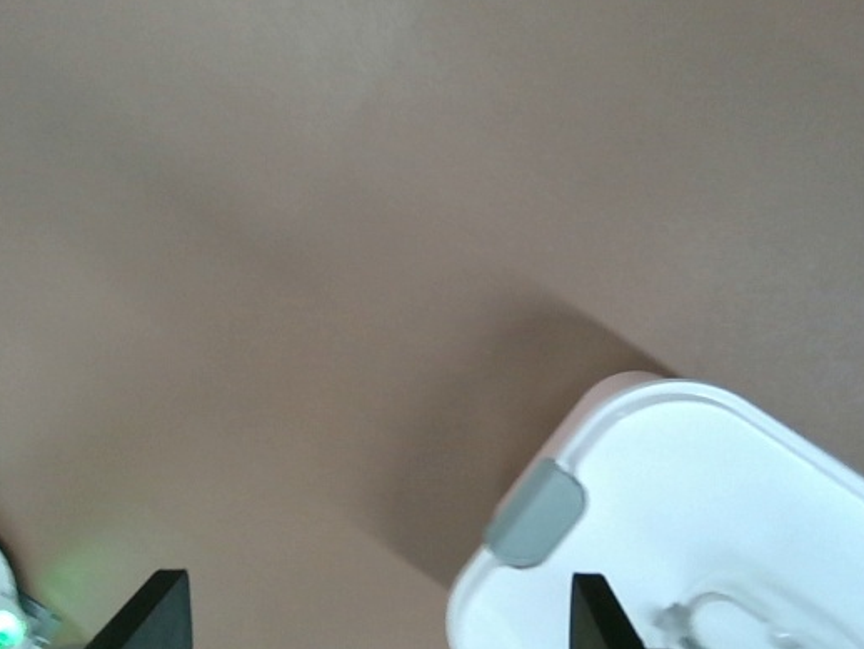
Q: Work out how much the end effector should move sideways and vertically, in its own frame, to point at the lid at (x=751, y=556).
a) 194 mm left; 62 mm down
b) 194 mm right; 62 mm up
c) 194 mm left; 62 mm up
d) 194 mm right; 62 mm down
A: d
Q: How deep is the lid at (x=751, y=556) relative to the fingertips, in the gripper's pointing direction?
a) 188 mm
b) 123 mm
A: a
